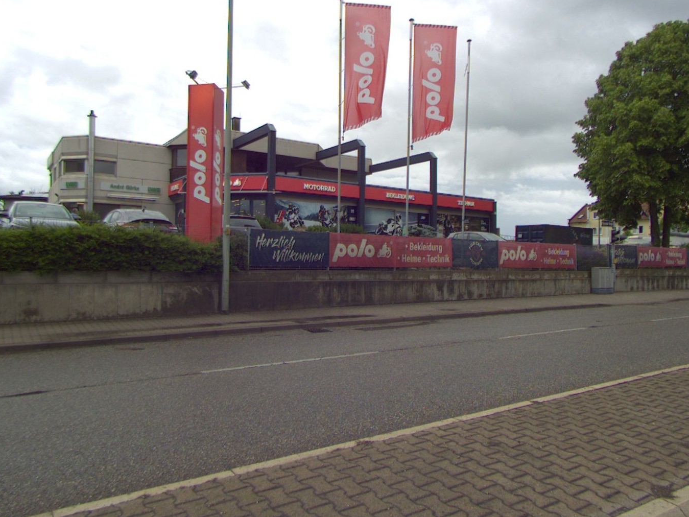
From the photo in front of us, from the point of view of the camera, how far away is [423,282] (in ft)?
54.2

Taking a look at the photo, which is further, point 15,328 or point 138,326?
point 138,326

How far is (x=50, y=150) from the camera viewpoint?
35.5m

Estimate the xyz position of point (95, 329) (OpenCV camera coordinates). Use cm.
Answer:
(-542, 148, 1058)

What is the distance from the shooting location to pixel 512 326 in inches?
438

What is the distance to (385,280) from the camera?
50.9 ft

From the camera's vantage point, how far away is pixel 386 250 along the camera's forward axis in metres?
15.8

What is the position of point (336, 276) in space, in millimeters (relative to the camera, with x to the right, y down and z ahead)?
(-242, 483, 14565)

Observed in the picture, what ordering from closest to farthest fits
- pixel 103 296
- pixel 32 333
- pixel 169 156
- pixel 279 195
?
pixel 32 333 < pixel 103 296 < pixel 279 195 < pixel 169 156

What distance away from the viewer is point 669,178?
35650 millimetres

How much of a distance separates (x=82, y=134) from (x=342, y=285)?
25.8 metres

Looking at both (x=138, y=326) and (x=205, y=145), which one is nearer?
(x=138, y=326)

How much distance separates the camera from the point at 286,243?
44.8 ft

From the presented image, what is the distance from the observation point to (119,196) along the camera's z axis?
33.2 m

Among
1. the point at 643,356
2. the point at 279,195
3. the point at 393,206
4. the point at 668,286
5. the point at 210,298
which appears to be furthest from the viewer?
the point at 393,206

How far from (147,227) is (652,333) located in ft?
34.5

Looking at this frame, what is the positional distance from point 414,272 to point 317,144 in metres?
26.2

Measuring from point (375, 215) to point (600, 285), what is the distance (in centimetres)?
1769

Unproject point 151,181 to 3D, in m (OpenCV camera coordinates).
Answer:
(-13.59, -5.21, 34.35)

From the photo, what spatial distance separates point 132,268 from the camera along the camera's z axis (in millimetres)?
11170

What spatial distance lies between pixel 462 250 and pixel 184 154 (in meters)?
9.91

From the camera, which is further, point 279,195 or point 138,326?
point 279,195

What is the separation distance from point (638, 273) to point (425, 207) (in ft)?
58.0
